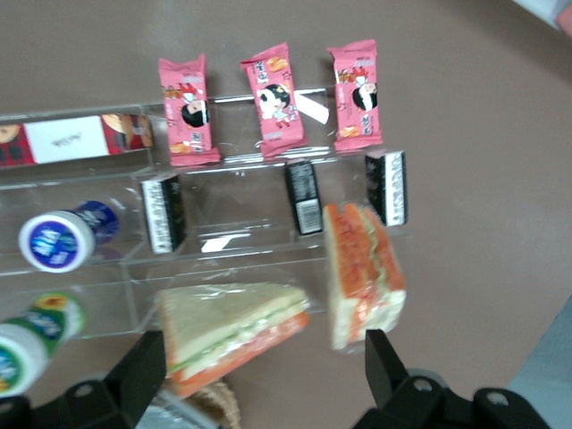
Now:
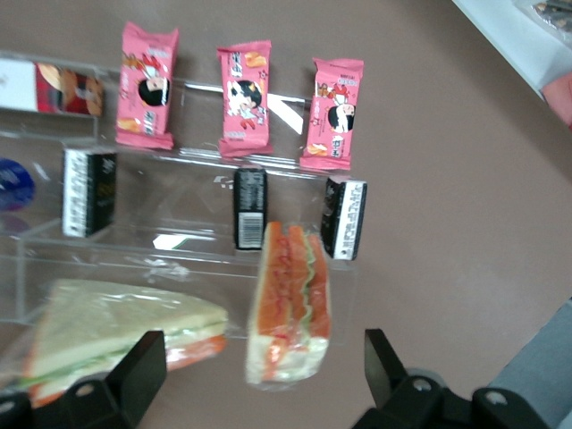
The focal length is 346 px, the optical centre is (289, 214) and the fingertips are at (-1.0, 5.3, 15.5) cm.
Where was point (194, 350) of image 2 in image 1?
[285, 328]
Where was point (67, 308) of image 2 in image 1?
[180, 310]
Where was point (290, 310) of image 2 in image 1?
[365, 274]
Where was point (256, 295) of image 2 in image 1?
[332, 268]
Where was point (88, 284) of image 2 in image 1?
[186, 289]
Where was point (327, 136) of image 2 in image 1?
[356, 117]
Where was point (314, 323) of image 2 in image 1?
[389, 281]
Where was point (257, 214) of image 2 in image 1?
[312, 200]
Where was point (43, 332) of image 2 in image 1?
[171, 329]
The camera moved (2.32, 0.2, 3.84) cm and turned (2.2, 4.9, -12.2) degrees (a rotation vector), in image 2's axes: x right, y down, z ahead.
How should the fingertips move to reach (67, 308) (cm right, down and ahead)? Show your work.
Same point in image 1: (180, 310)
Lens distortion: small
With the camera's turn undone = (180, 310) rotated by (-2.2, -4.9, 12.2) degrees = (125, 298)
Parallax in x = 125 - 67 = 58 px
Pixels from centre = 125 - 289 = -164 px
Depth = (focal length · move right - pixels from centre · move ahead) / parallax = (346 · 2.32 - (-164) · 3.84) / 58 = (802.72 - (-629.76)) / 58 = 1432.48 / 58 = 24.7 cm
Right of the camera ≈ -16.1 cm
Down from the camera ≈ 6.8 cm
Offset = (right, down, depth) - fingertips = (-16.1, 6.8, 24.7) - (-1.0, 5.3, 15.5) = (-15.1, 1.5, 9.2) cm
Between the fingers? no
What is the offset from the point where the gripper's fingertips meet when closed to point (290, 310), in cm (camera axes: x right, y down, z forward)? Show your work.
Same point in image 1: (365, 274)
Lens distortion: small
With the camera's turn undone = (365, 274) rotated by (-2.2, -4.9, 12.2) degrees = (320, 298)
Parallax in x = 320 - 290 = 30 px
Pixels from centre = 320 - 289 = 31 px
Depth = (focal length · move right - pixels from centre · move ahead) / parallax = (346 · 2.32 - 31 · 3.84) / 30 = (802.72 - 119.04) / 30 = 683.68 / 30 = 22.8 cm
Right of the camera = (x - centre x) · depth / focal length = (290 - 289) · 22.8 / 346 = 0.1 cm
Down from the camera = (y - centre y) · depth / focal length = (310 - 214) · 22.8 / 346 = 6.3 cm
Offset = (right, down, depth) - fingertips = (0.1, 6.3, 22.8) - (-1.0, 5.3, 15.5) = (1.1, 1.0, 7.3) cm
Between the fingers? no
